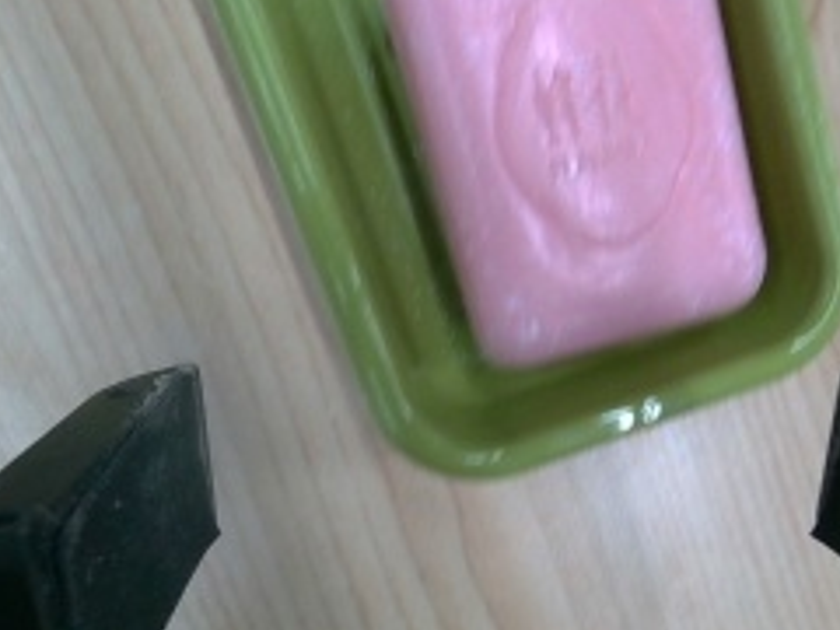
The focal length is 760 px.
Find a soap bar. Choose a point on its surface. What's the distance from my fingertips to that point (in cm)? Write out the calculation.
Where the fingertips would meet: pixel (534, 425), depth ≈ 11.2 cm
Soap bar: pixel (561, 54), depth ≈ 12.3 cm
Ahead = object depth − fingertip depth = 12.3 − 11.2 = 1.1 cm
Right of the fingertips ≈ 0.5 cm
Down from the fingertips ≈ -6.0 cm
Straight-line distance = √(ahead² + right² + down²) = √(1.1² + 0.5² + (-6.0)²) = 6.1 cm
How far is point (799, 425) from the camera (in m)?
0.18
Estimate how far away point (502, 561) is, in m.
0.18
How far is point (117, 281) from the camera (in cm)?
16.3
